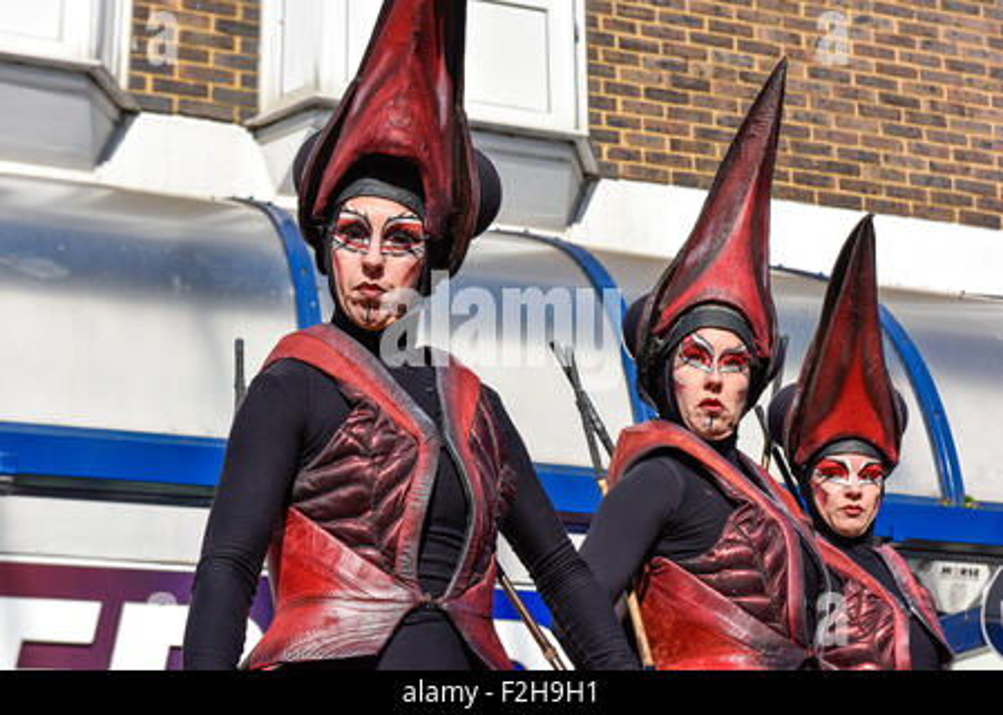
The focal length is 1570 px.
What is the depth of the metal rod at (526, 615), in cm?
368.6
